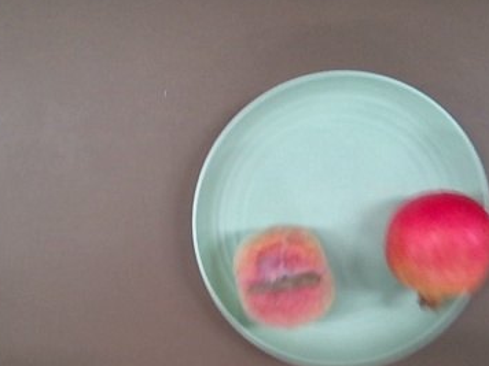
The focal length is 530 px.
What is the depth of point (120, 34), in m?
0.411
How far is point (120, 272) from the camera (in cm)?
43.5
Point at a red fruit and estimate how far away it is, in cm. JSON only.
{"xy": [440, 232], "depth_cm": 36.2}
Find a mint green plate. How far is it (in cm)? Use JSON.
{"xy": [323, 154], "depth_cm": 41.6}
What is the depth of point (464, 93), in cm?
41.1
